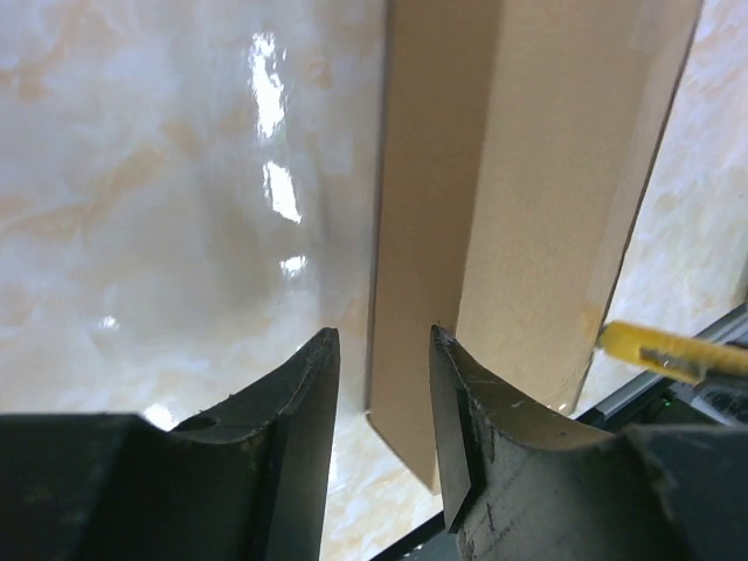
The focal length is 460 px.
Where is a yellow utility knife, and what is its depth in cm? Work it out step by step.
Pixel: (684, 359)
Endpoints: (669, 377), (678, 335)
Apparent size = sqrt((678 - 669)^2 + (377 - 335)^2) = 43 px
True size ≈ 1.8 cm
Depth = focal length * true size / apparent size = 460 * 1.8 / 43 = 19.3 cm
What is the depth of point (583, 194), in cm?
17.5
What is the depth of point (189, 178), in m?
0.133
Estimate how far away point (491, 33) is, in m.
0.124
